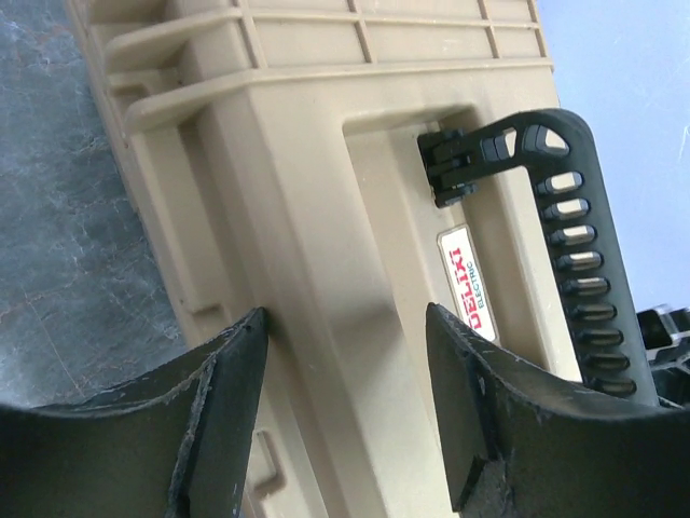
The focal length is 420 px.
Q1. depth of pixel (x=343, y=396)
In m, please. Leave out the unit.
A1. 0.140

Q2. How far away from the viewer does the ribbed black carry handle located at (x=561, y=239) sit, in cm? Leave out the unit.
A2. 16.5

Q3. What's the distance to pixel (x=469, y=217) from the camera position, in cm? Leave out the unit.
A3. 21.7

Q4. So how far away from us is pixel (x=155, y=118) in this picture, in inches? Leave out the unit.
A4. 5.2

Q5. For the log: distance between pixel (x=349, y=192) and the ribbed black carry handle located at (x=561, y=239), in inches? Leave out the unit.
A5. 3.4

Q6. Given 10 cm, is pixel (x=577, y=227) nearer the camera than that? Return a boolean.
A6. False

